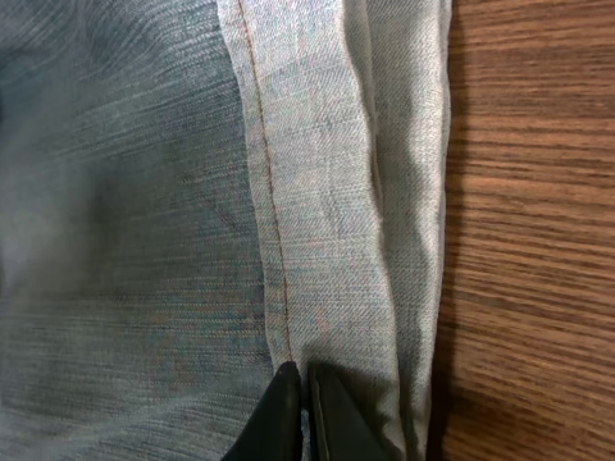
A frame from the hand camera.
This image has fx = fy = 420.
### Is it pixel (35, 249) or pixel (305, 315) that's farther from the camera?
pixel (35, 249)

### Is it pixel (609, 85) or pixel (112, 389) that's farther from the camera?
pixel (112, 389)

### distance camera pixel (568, 304)
Use mm.
78 mm

### please estimate depth for pixel (569, 387)
Use mm.
78 mm

### How far does the camera sit from pixel (469, 238) in mm?
88 mm

### Determine the distance from pixel (305, 315) to pixel (35, 249). Use mm.
133 mm

